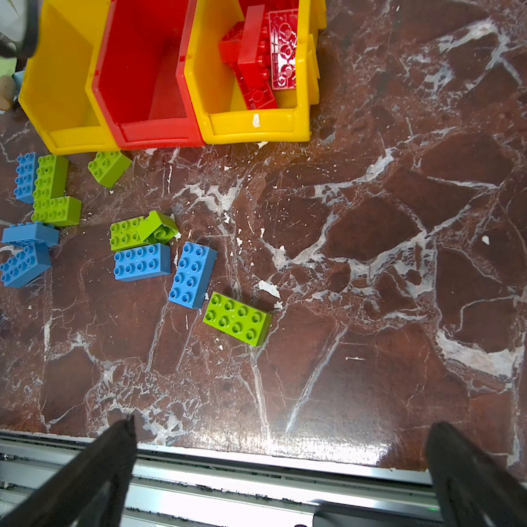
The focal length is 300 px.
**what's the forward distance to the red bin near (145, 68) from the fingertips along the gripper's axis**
0.394 meters

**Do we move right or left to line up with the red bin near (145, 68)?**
left

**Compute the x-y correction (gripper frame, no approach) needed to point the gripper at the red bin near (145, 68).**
0.167 meters left / 0.129 meters up

